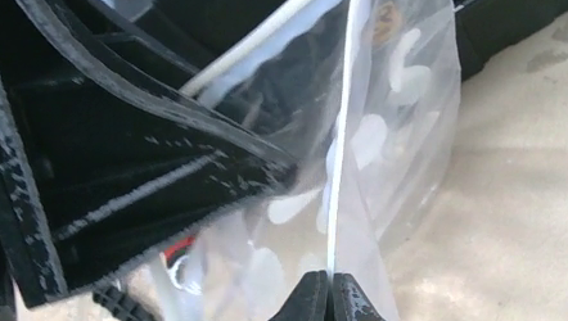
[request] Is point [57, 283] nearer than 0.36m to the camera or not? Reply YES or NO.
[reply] YES
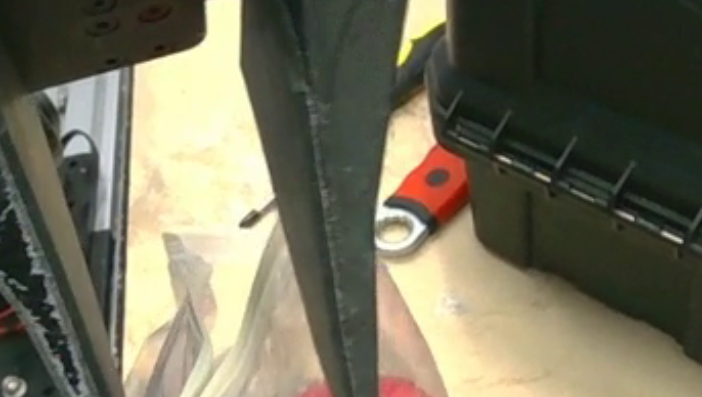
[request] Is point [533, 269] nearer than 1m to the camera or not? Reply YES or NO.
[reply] YES
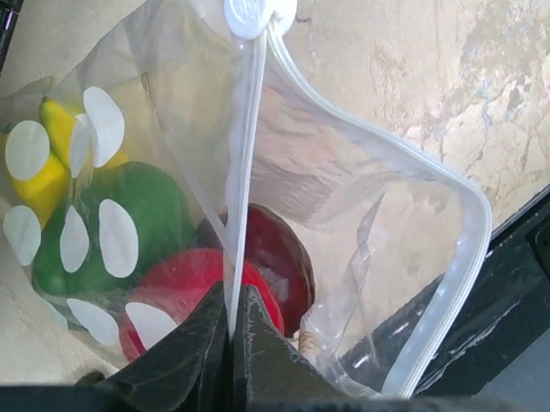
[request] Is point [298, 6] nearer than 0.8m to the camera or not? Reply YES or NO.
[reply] YES
